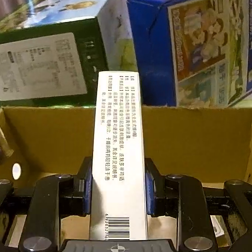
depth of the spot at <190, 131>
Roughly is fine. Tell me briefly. 0.32 meters.
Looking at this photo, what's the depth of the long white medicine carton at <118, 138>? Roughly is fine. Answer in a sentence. It's about 0.13 meters away.
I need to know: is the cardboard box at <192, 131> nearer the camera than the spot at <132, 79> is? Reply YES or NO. NO.
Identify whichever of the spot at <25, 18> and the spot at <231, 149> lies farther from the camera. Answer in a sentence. I'd go with the spot at <25, 18>.
